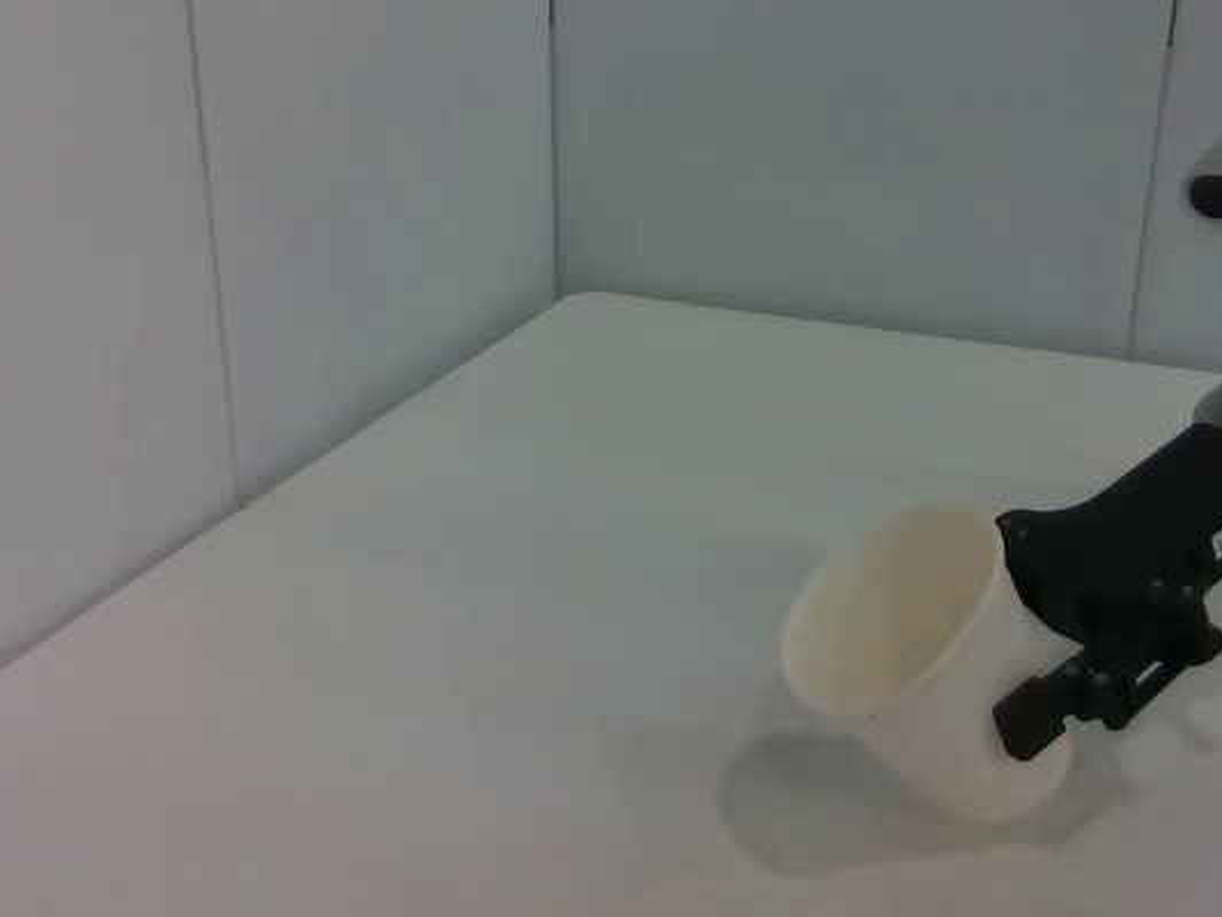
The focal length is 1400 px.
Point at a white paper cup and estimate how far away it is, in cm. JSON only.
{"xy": [906, 640], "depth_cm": 46.7}
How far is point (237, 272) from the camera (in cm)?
65.9
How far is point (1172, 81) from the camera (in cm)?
82.8
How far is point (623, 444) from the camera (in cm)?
74.6
